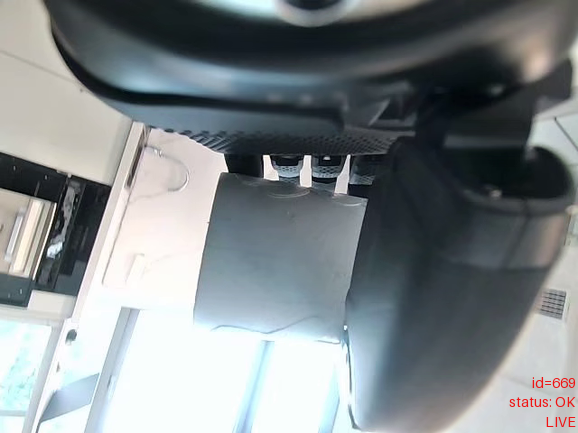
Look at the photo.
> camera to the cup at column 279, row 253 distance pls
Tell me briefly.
10.5cm.
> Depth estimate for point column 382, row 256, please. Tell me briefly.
That's 5.9cm.
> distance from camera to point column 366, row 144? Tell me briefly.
Estimated at 7.2cm.
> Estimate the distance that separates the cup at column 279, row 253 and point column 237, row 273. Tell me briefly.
My estimate is 1.8cm.
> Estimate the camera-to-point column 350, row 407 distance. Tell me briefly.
7.4cm or so.
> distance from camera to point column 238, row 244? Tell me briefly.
10.4cm, roughly.
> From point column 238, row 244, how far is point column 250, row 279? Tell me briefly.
Around 1.4cm, point to point.
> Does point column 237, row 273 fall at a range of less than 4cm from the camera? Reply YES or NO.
NO.
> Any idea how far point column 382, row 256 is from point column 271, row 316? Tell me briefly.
I get 5.8cm.
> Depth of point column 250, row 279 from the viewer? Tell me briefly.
Approximately 10.3cm.
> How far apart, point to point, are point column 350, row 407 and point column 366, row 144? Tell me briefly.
My estimate is 7.1cm.
